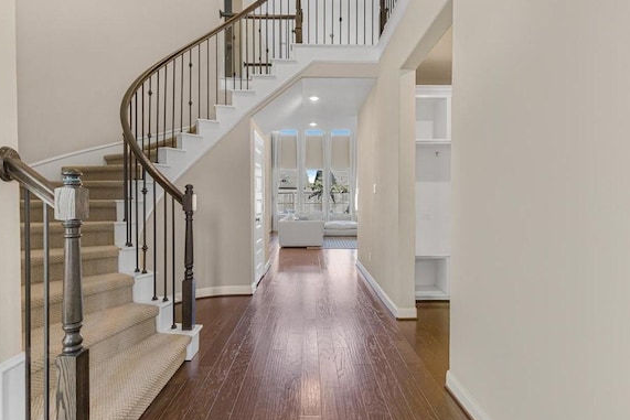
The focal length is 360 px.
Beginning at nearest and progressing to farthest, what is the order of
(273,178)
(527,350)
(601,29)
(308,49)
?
(601,29) < (527,350) < (308,49) < (273,178)

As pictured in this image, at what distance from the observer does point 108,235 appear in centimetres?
293

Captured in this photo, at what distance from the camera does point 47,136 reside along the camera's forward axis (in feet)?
14.3

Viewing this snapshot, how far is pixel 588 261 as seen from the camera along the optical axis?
1.11 m

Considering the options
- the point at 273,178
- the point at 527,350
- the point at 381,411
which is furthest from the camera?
the point at 273,178

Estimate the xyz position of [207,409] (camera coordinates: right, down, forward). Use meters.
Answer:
(-0.59, 1.10, 2.03)

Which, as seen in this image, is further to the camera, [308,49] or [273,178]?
[273,178]

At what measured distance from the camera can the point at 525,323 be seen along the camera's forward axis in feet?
4.74

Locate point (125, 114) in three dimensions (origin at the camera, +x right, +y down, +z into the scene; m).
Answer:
(-1.50, -0.76, 2.85)

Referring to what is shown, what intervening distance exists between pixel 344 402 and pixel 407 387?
428 millimetres

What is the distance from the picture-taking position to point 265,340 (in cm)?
298

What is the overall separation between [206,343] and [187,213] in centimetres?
105

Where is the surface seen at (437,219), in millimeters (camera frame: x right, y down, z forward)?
(1363, 107, 4010)

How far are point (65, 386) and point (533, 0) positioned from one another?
228cm

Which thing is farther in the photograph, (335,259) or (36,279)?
(335,259)

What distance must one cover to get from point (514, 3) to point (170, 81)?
4.40m

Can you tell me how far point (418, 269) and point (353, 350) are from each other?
73.0 inches

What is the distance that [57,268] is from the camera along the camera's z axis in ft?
7.90

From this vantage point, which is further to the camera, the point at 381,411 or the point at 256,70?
the point at 256,70

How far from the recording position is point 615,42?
3.28 ft

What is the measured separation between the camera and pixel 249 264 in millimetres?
4365

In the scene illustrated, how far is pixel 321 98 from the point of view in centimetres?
505

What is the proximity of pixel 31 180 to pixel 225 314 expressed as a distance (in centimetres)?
256
